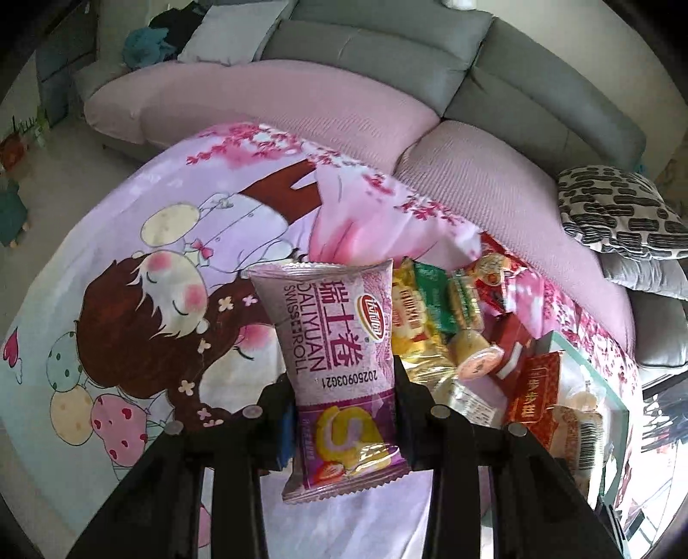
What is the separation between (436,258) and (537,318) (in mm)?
167

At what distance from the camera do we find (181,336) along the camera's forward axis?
187mm

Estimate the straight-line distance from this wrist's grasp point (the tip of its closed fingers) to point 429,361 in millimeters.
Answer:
90

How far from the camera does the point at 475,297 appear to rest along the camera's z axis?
0.714 feet

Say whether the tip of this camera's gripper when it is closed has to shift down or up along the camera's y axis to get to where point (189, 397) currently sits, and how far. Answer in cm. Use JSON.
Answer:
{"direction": "down", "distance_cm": 4.3}

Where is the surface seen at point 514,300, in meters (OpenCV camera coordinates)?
(0.219, 0.006, 0.286)

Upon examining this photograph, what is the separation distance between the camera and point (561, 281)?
344 mm

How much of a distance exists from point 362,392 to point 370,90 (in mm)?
807

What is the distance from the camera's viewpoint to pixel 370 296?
100 mm

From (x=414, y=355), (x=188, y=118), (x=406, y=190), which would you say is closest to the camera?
(x=414, y=355)

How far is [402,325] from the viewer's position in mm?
186

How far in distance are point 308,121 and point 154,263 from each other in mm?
394

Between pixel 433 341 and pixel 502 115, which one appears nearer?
pixel 433 341

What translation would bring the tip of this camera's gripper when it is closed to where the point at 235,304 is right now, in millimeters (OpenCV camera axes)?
(-90, -28, 79)

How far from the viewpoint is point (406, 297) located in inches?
7.65

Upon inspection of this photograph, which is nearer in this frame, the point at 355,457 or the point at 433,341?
the point at 355,457

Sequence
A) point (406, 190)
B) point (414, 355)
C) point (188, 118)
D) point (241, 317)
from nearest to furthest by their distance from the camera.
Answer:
point (414, 355) → point (241, 317) → point (406, 190) → point (188, 118)

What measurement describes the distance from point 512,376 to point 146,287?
355 mm

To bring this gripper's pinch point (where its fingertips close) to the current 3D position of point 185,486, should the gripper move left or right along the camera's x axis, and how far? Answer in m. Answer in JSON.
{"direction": "left", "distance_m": 0.042}

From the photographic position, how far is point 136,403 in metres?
0.149

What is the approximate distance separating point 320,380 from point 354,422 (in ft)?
0.062

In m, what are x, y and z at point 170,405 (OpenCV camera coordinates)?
(-0.133, 0.084, 0.159)

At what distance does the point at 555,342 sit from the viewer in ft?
0.762

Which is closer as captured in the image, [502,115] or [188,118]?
[188,118]

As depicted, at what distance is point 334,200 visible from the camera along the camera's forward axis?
0.289 metres

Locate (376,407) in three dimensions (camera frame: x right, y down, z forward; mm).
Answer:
(12, 39, 86)

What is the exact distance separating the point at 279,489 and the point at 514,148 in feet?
3.264
